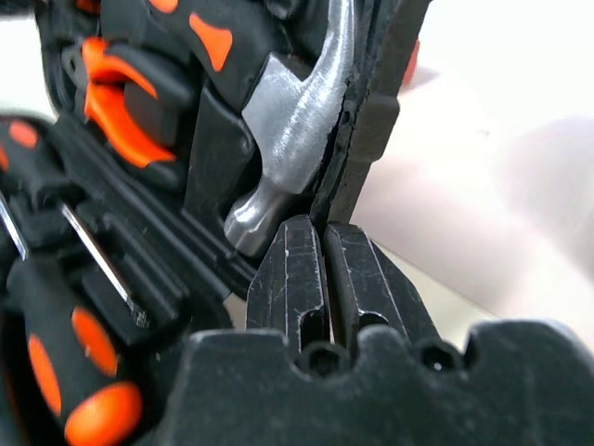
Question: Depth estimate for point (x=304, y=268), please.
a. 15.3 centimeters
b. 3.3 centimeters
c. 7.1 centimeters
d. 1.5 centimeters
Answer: c

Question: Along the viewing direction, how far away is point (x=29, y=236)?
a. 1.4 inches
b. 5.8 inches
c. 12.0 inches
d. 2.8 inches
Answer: b

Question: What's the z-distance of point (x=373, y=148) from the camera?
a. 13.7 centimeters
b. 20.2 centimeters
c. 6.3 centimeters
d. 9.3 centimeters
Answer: d

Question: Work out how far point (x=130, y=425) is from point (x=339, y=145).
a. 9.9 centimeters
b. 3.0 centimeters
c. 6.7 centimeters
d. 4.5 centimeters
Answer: a

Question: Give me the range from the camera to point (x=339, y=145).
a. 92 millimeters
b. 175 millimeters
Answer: a

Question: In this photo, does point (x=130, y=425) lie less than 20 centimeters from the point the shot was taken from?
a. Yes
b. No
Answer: a

